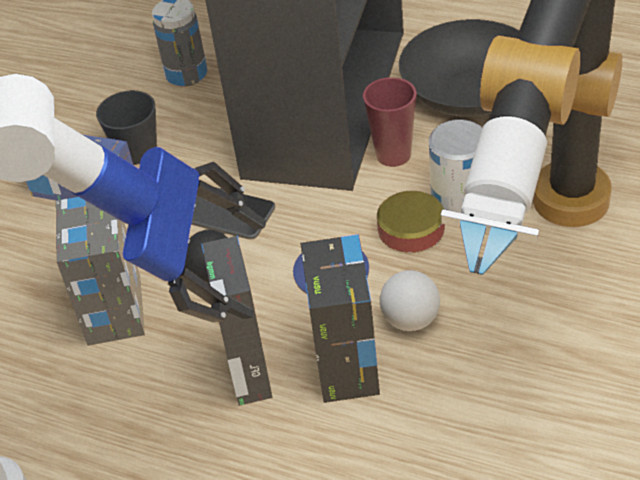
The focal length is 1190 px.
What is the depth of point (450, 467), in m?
1.268
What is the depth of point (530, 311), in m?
1.406
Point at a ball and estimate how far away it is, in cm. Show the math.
Location: (409, 300)
Edge pixels: (388, 279), (430, 321)
Apparent size = √((430 - 388)² + (321 - 279)²) = 59 px
Real size ≈ 6.9 cm
Distance = focal length · real size / apparent size = 1190 · 6.9 / 59 = 139.2 cm
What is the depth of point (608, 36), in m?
1.326
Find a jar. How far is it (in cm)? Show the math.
Location: (179, 42)
Edge pixels: (158, 46), (200, 38)
Apparent size = √((200 - 158)² + (46 - 38)²) = 43 px
Real size ≈ 6.2 cm
Distance = focal length · real size / apparent size = 1190 · 6.2 / 43 = 171.6 cm
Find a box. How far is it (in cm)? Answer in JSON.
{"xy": [98, 272], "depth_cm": 134.9}
